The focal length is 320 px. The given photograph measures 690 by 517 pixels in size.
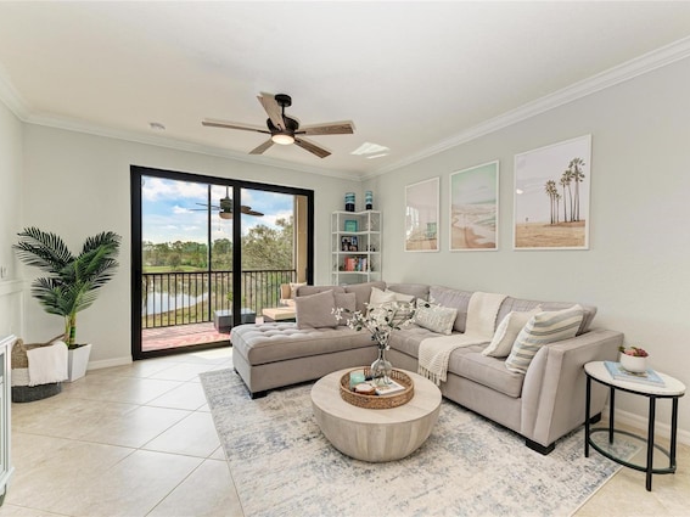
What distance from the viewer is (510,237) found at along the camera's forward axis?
3.32 m

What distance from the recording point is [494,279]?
3498 mm

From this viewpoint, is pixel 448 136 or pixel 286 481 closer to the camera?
pixel 286 481

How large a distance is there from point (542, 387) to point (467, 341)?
939 mm

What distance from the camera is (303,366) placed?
3206mm

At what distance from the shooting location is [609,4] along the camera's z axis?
5.81ft

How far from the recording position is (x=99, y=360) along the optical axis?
12.8 feet

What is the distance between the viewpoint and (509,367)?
2274 millimetres

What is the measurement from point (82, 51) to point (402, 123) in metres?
2.75

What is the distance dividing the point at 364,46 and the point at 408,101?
0.92 meters

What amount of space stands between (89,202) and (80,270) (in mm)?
887

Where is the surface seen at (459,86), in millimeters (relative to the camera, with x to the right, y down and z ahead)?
(987, -1471, 2718)

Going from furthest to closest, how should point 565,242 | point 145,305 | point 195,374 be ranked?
point 145,305 > point 195,374 > point 565,242

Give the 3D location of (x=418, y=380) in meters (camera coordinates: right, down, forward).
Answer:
(0.56, 0.93, 2.44)

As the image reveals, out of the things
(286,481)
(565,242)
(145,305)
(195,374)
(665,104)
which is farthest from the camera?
(145,305)

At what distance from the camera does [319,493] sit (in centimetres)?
177

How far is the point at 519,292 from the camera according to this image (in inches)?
127

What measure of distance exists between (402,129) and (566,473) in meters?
3.40

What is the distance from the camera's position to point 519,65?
2381 millimetres

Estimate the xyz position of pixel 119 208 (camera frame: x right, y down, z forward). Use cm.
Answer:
(-269, -60, 402)

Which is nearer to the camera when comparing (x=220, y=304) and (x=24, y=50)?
(x=24, y=50)

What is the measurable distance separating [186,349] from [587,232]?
480 cm
